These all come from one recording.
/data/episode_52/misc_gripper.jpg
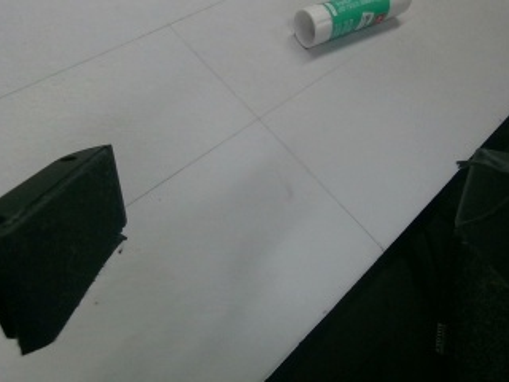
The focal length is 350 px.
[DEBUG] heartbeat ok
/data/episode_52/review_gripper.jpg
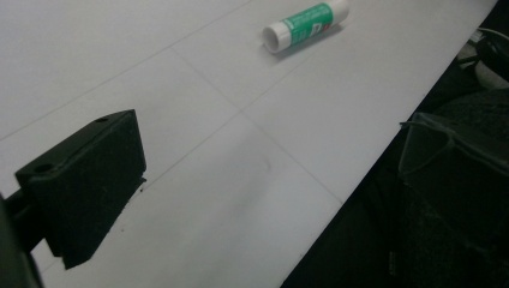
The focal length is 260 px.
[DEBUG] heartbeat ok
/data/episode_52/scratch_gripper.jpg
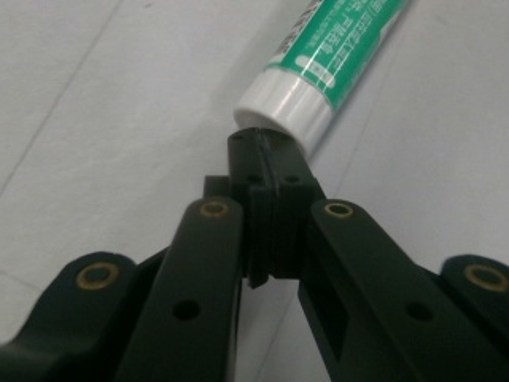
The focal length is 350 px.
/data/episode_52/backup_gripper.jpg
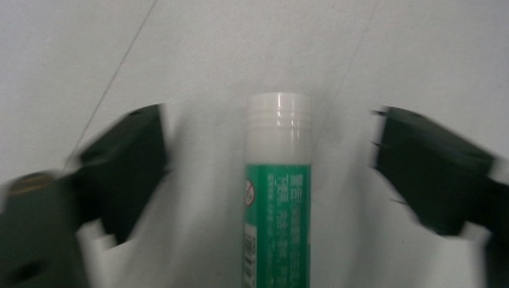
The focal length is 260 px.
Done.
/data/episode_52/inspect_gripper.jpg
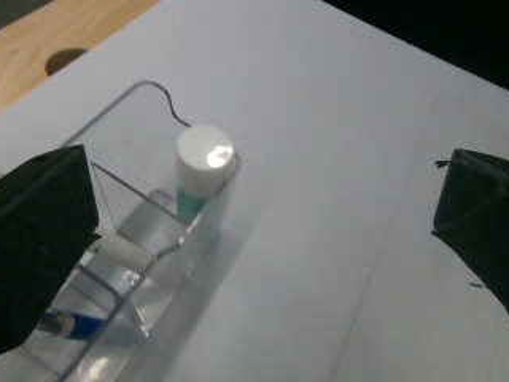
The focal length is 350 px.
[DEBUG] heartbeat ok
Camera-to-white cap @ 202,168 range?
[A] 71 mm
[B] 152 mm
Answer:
[B] 152 mm
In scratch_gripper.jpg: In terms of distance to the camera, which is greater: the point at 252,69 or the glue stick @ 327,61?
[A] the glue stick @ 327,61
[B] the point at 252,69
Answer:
[B] the point at 252,69
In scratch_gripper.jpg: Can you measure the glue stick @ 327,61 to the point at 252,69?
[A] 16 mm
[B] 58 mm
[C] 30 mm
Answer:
[C] 30 mm
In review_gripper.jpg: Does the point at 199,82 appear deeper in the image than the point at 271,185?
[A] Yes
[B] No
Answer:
[A] Yes
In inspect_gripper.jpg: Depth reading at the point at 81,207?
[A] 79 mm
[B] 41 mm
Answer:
[A] 79 mm
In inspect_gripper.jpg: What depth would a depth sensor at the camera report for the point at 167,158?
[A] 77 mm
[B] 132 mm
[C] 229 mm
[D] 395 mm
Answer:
[C] 229 mm
